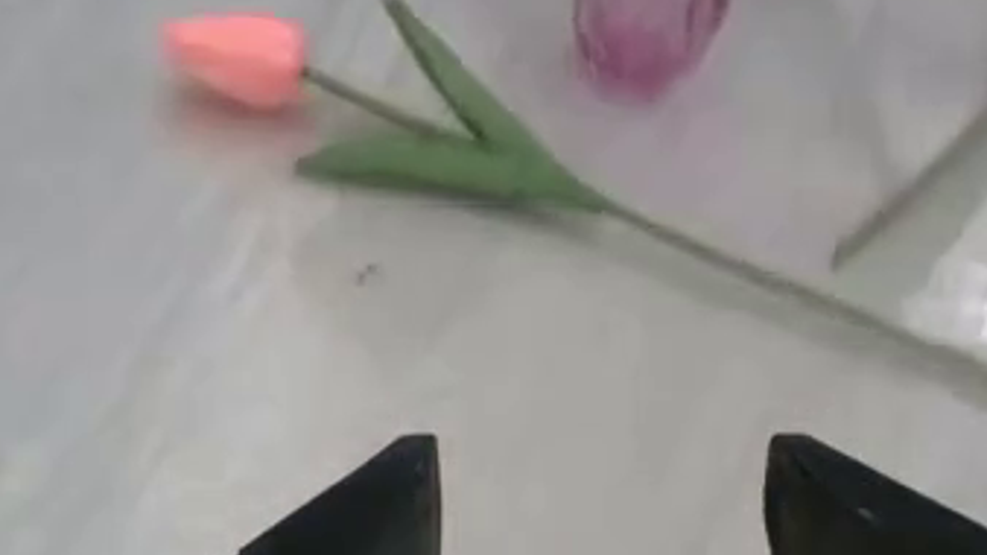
The maximum extent of the pink tulip at pixel (237, 51) is roughly 4.2 centimeters.
Width-wise, the pink tulip at pixel (237, 51) comes in at 2.7 centimeters.
